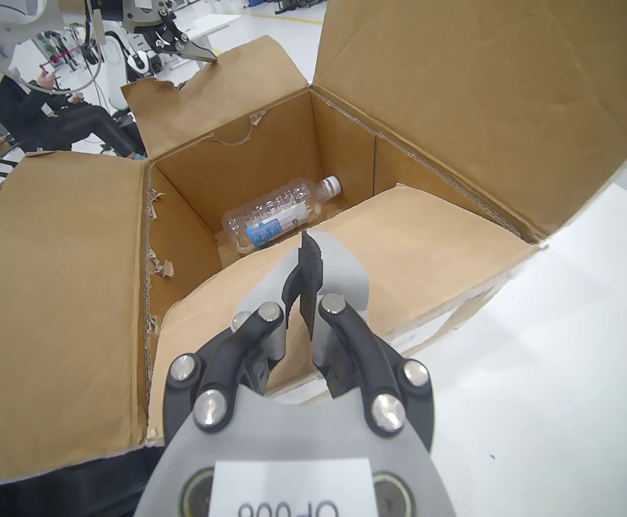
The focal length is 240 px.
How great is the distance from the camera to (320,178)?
40.0cm

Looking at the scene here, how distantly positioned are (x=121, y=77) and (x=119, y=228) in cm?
224.0

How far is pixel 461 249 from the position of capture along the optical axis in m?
0.132

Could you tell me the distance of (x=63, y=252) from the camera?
173mm

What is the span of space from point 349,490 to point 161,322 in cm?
16.8

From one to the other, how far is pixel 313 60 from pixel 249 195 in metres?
2.727

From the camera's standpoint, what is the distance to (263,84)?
11.82 inches

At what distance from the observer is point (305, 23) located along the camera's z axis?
3.249m

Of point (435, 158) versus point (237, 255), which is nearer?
point (435, 158)

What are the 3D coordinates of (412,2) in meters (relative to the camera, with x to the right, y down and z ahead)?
(0.082, -0.180, 0.152)

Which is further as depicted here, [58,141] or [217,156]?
[58,141]

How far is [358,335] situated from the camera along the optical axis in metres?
0.076

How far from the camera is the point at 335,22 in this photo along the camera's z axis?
0.225m

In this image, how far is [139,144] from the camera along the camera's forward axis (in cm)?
186.9

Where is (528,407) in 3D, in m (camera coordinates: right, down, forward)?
(0.212, 0.143, 0.195)

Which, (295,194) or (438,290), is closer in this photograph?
(438,290)

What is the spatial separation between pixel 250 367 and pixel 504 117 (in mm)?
180
